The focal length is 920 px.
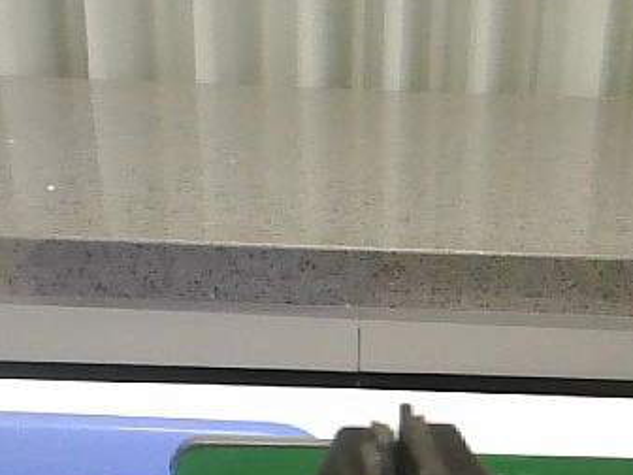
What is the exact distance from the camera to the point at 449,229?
0.60m

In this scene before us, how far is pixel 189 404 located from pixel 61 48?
0.72 metres

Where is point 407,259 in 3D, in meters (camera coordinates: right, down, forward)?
(0.056, 0.013, 0.564)

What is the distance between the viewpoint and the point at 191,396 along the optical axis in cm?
59.0

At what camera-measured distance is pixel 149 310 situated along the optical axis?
1.962ft

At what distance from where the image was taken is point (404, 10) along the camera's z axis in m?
1.08

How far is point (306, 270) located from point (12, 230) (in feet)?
0.61

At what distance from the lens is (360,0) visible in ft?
3.64

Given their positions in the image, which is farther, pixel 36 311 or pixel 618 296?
pixel 36 311

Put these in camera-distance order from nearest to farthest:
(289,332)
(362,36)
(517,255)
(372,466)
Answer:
(372,466) < (517,255) < (289,332) < (362,36)

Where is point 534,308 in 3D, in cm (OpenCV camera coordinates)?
(13.6, 4.4, 56.9)

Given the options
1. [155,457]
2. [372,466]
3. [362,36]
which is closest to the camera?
[372,466]

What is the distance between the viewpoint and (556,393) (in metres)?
0.59

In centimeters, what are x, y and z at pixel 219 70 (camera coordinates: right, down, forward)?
(-11.8, -20.4, 115.6)

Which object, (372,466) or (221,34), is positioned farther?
(221,34)

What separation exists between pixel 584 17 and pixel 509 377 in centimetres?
58.6

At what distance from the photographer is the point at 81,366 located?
0.62 metres

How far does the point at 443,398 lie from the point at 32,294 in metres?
0.27

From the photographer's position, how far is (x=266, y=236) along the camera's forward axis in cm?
59.1

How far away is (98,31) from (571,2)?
22.07 inches

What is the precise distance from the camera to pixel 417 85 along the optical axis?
1119 millimetres

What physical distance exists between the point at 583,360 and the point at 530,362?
3.4 centimetres
